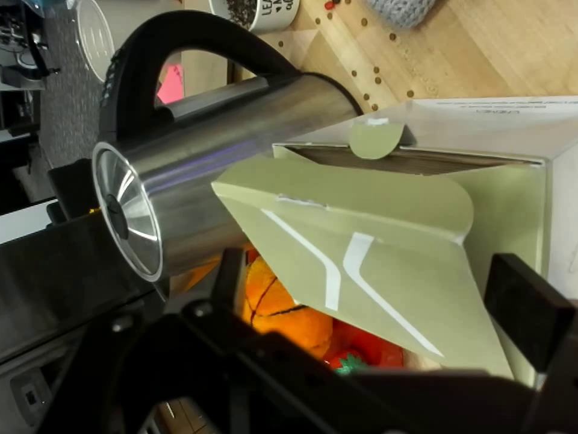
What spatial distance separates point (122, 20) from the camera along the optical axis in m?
0.503

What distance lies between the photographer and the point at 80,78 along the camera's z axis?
12.140 feet

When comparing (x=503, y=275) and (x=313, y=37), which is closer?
(x=503, y=275)

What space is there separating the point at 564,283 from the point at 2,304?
2.339 meters

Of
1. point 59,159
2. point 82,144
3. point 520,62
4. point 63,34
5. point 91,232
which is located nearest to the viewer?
point 520,62

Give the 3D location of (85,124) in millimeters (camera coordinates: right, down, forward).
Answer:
(-1835, -833, 3964)

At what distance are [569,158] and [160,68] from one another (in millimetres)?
289

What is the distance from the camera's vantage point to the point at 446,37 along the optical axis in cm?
33.2

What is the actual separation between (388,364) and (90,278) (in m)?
2.047

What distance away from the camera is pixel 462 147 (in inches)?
7.86

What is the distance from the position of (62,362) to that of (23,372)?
0.493ft

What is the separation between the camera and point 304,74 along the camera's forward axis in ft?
1.431

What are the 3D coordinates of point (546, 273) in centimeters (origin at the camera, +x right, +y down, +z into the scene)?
(10.7, 2.4, 18.4)

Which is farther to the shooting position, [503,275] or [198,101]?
[198,101]

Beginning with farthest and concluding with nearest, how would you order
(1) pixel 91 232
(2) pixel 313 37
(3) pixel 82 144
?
(3) pixel 82 144 > (1) pixel 91 232 > (2) pixel 313 37

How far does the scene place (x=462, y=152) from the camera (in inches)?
7.75

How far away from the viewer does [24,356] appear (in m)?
1.941

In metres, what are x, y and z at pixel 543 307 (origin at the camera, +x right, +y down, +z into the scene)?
(0.073, 0.026, 0.127)

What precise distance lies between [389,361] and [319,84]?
308 millimetres

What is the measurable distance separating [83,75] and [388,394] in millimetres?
4113

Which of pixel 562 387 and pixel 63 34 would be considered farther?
pixel 63 34

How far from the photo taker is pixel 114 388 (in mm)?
85

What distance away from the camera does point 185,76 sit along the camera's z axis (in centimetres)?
57.6
